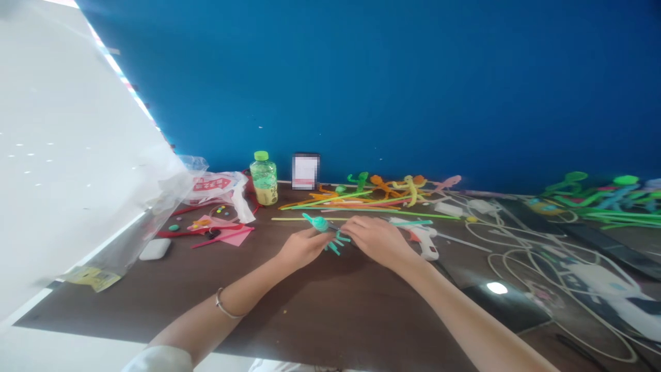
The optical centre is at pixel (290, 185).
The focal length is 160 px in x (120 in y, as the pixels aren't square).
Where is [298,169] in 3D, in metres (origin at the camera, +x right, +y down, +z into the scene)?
(0.024, -0.065, 0.500)

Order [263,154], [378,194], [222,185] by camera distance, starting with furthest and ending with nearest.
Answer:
[378,194]
[222,185]
[263,154]

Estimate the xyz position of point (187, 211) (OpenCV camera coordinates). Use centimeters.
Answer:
(-28.9, 9.8, 45.9)

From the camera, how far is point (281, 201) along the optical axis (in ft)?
1.67

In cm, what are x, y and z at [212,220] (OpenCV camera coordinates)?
(-20.6, 12.1, 43.2)

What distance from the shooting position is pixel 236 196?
15.10 inches

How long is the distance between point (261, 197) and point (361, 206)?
28.8 centimetres

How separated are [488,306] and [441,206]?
290mm

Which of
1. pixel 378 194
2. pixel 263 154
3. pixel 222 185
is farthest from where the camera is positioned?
pixel 378 194

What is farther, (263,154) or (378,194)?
(378,194)

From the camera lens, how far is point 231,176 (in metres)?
0.49

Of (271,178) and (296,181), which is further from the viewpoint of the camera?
(296,181)

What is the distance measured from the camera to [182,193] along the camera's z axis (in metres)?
0.43

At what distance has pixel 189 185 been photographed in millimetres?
455

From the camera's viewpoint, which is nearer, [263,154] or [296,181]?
[263,154]

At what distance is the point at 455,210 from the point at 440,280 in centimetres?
37.3

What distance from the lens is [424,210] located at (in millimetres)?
478

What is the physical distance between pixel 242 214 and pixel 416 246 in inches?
16.64

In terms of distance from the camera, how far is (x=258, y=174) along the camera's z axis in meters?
0.38

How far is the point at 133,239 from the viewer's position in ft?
1.19

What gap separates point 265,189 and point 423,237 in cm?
40.4

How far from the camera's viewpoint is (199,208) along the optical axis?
0.47 m

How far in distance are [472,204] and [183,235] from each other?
2.695ft
